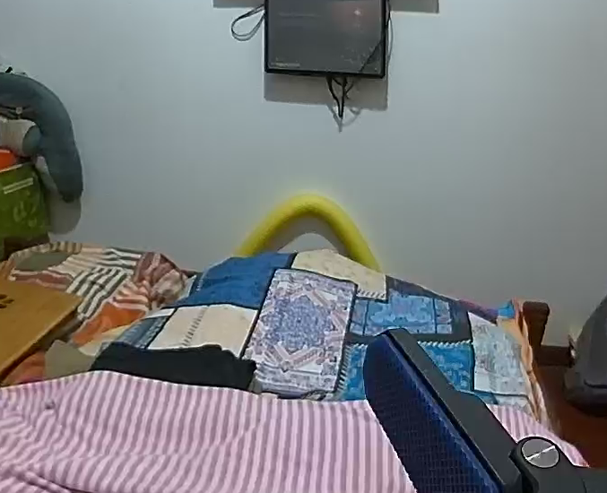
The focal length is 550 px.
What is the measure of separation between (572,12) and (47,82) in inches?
77.22

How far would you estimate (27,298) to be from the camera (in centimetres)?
107.8

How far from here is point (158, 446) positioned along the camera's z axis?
23.87 inches

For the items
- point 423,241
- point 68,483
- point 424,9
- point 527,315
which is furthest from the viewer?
point 423,241

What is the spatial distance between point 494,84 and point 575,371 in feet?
3.300

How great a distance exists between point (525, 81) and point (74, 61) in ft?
5.365

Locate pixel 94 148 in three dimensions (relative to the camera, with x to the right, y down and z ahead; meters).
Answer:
(-0.780, -0.369, 1.956)

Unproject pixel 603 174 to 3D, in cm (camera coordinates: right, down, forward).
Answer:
(109.9, -21.0, 176.6)

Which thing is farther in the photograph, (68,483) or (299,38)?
(299,38)

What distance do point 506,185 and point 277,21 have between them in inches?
37.04

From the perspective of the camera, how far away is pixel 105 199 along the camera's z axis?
200.7 centimetres

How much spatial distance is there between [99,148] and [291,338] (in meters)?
1.342

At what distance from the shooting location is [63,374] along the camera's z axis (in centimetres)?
76.5

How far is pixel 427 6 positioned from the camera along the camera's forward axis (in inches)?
66.00

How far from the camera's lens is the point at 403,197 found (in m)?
1.879

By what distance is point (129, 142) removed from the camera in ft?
6.342

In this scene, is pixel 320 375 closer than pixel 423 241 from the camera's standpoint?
Yes

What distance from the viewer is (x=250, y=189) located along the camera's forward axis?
1935 millimetres

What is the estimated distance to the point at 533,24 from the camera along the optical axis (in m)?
1.648

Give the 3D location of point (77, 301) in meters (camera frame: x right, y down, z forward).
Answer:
(-0.477, 0.125, 1.115)

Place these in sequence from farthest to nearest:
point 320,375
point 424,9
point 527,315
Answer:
point 424,9 > point 527,315 > point 320,375

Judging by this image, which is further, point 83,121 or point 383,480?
point 83,121

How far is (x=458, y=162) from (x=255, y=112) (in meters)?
0.717
